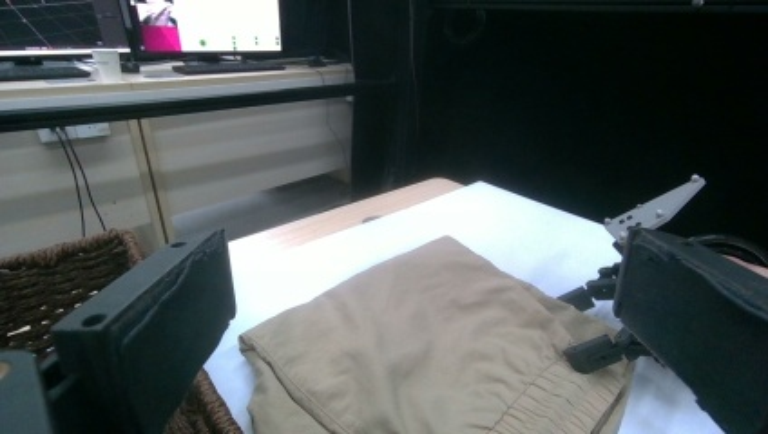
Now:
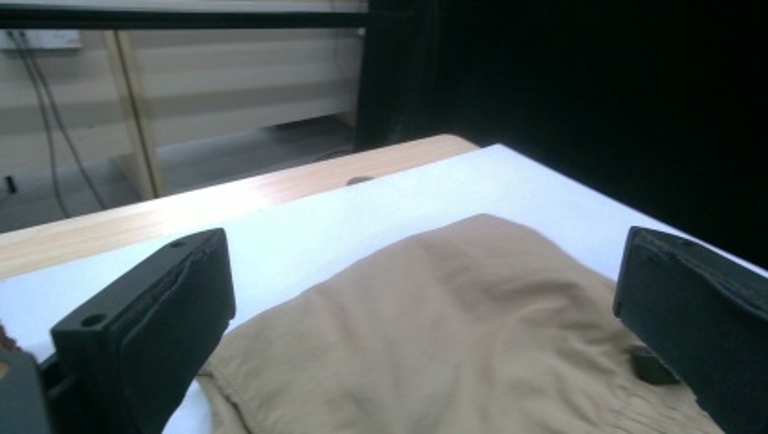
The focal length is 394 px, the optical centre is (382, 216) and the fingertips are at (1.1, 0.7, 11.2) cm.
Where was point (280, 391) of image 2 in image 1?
[299, 356]
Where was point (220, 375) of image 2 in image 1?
[257, 345]
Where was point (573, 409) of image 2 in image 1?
[511, 366]
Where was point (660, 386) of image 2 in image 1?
[572, 360]
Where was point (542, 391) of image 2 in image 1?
[490, 358]
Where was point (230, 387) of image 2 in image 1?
[265, 352]
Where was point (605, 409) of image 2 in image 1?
[537, 368]
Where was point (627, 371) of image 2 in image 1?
[551, 349]
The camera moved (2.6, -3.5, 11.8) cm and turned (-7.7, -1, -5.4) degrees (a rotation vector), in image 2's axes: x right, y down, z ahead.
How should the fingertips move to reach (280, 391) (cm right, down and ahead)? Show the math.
Match in image 1: (299, 356)
Lens distortion: small
Corrected for the turn = (299, 356) rotated by (7.7, 1, 5.4) degrees = (299, 291)
Parallax in y = 291 - 391 = -100 px
Pixels from centre = 291 - 216 = 75 px
Depth = (focal length * move down - pixels from centre * move ahead) / parallax = (394 * (-3.5) - 75 * 11.8) / (-100) = (-1379 - 885) / (-100) = -2264 / (-100) = 22.6 cm
Right of the camera: about -5.9 cm
Down from the camera: about 10.2 cm
Offset = (right, down, depth) - fingertips = (-5.9, 10.2, 22.6) - (1.1, 0.7, 11.2) = (-7.0, 9.5, 11.4) cm
Between the fingers? no
